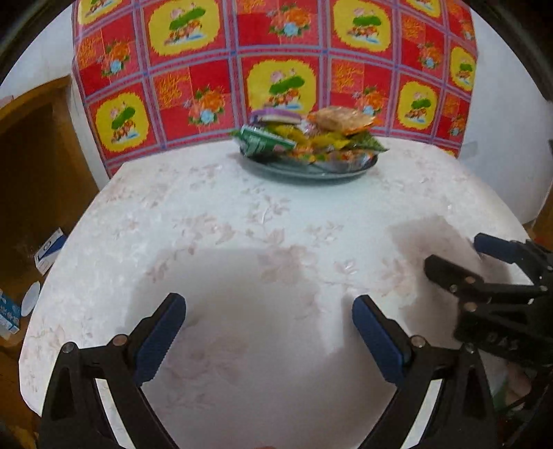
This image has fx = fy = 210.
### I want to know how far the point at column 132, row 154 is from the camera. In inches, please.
13 in.

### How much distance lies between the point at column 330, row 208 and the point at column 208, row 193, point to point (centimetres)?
12 cm.

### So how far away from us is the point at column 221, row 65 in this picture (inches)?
10 in.

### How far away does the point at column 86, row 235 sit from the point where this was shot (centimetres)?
17 cm.

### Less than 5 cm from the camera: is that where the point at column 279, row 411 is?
No.

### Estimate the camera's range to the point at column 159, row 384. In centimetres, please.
8 cm.

